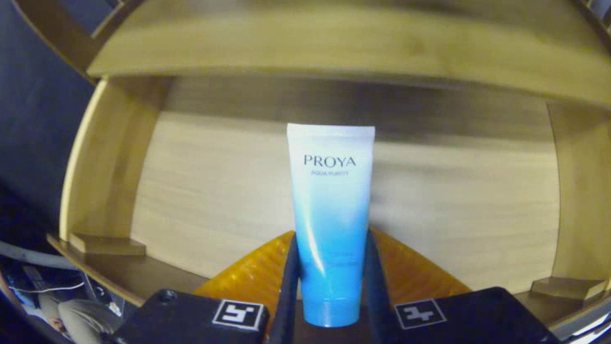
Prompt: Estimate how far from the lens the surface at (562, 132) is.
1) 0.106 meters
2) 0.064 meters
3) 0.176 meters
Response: 3

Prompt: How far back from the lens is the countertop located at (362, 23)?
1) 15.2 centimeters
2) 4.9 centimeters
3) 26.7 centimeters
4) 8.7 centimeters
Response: 1

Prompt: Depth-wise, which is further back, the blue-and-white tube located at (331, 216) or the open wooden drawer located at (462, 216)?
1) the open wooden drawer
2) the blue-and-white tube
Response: 1

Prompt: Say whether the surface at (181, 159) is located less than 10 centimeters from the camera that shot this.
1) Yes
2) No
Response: 2

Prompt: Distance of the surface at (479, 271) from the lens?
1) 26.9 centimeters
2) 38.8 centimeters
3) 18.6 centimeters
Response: 3

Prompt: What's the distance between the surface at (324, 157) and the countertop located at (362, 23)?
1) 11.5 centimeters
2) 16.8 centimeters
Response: 1

